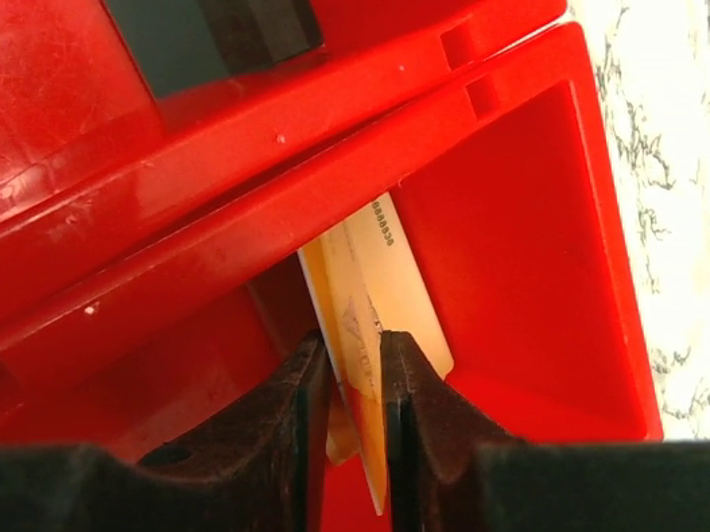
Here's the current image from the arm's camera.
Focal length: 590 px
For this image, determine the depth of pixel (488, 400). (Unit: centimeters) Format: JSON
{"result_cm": 19.4}
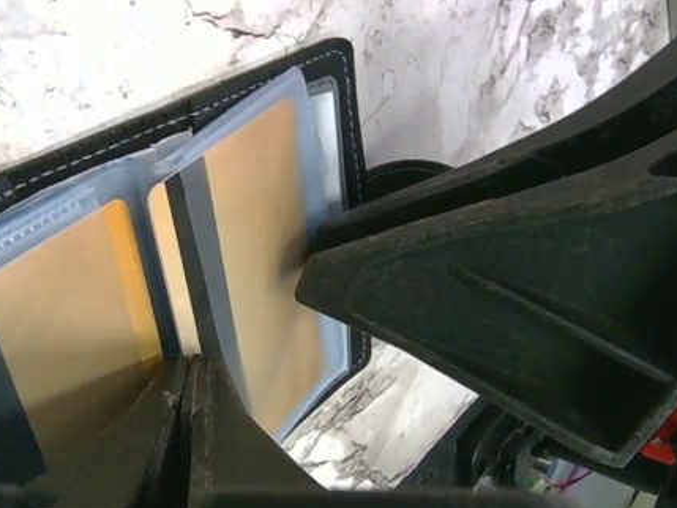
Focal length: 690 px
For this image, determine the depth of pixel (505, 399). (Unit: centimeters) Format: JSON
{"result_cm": 16.1}
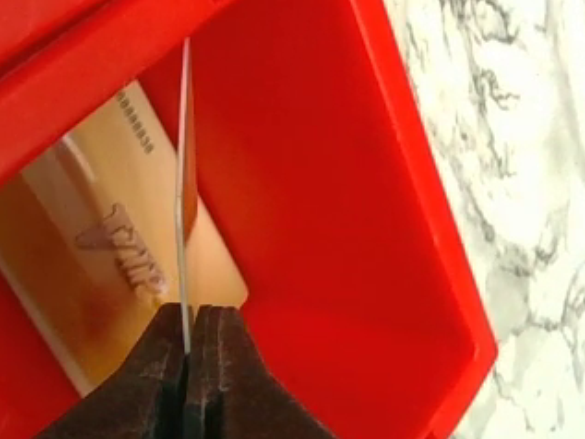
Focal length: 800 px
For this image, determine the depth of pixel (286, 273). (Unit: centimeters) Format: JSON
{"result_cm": 21.6}
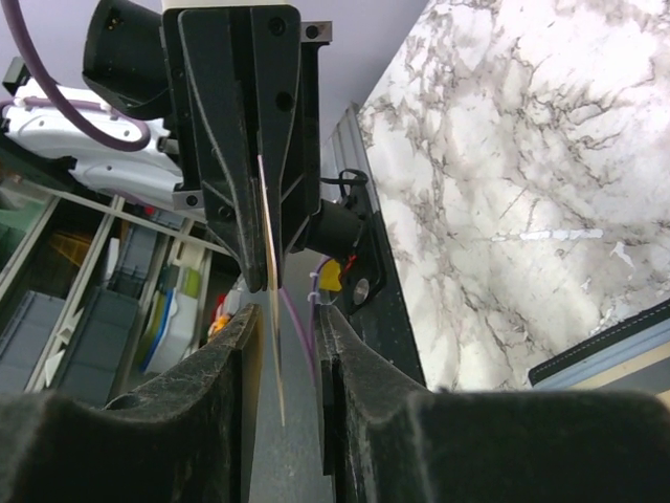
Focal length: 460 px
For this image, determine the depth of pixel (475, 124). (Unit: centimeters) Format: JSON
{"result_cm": 43.1}
